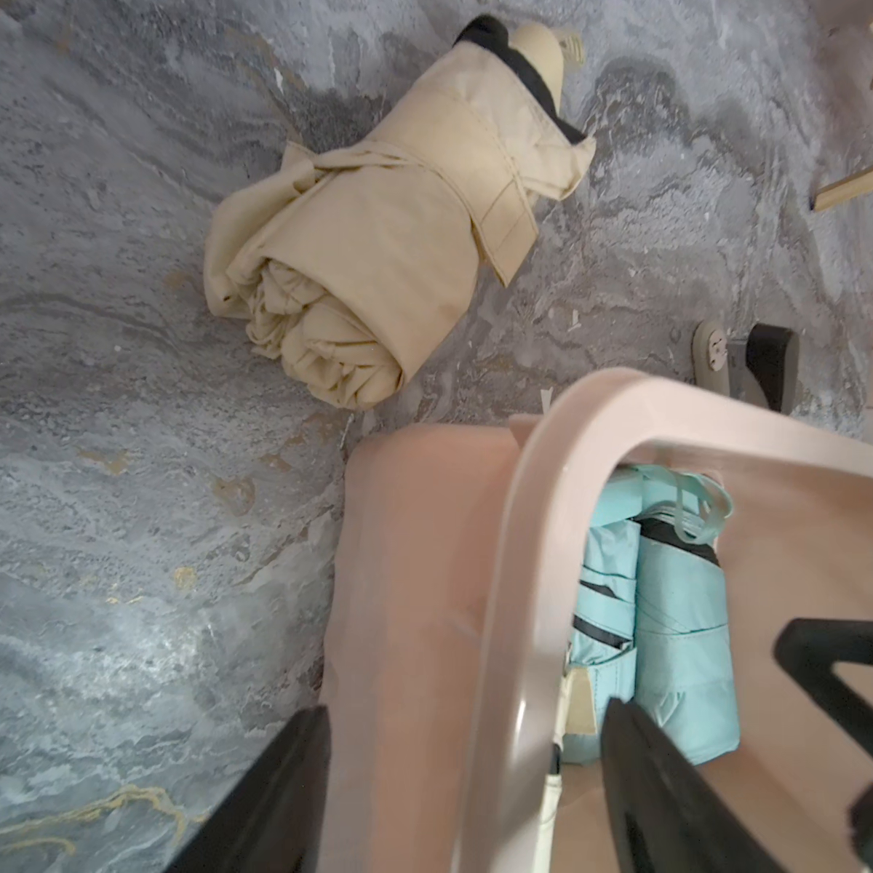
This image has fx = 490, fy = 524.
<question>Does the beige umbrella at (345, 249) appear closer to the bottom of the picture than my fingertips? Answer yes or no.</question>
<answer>no</answer>
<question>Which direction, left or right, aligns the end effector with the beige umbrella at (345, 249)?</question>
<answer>left</answer>
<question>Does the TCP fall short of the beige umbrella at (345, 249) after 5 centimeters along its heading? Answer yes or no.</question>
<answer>yes</answer>
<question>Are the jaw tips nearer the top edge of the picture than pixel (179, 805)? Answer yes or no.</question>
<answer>yes</answer>
